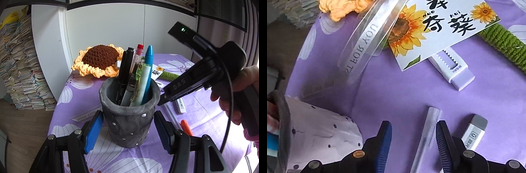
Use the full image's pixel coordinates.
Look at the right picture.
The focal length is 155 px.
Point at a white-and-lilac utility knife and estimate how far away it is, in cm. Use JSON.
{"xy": [453, 71], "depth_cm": 13.9}
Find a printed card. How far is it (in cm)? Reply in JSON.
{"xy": [441, 19], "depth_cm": 14.1}
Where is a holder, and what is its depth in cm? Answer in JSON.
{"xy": [315, 136], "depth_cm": 9.6}
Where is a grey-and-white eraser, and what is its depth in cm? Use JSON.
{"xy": [474, 131], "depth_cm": 12.3}
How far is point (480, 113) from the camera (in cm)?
13.5
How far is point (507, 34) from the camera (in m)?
0.123
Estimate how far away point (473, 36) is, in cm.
15.8
